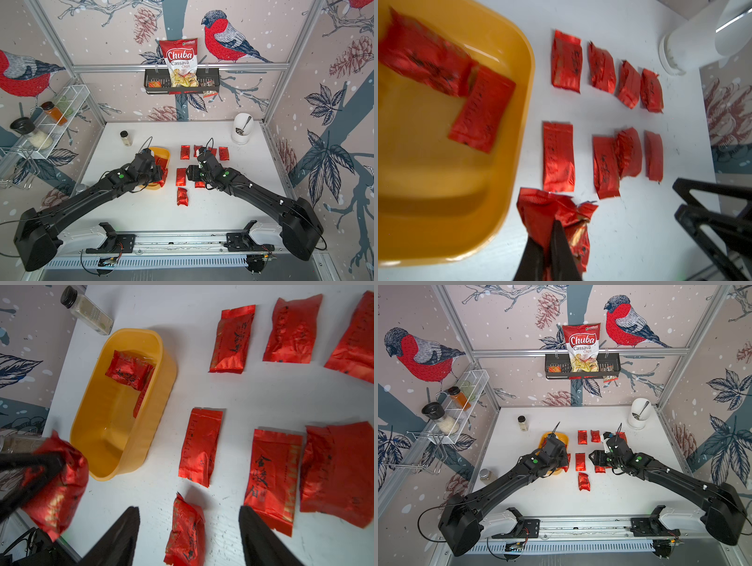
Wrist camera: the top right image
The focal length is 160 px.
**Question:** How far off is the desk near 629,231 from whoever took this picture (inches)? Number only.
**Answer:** 13.0

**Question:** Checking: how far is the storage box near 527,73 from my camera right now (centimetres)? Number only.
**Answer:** 19.4

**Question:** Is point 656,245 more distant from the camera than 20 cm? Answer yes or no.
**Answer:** yes

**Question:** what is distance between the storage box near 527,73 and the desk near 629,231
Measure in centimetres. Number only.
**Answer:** 33.2

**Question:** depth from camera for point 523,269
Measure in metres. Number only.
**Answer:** 0.061

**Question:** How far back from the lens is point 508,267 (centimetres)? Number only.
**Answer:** 21.0

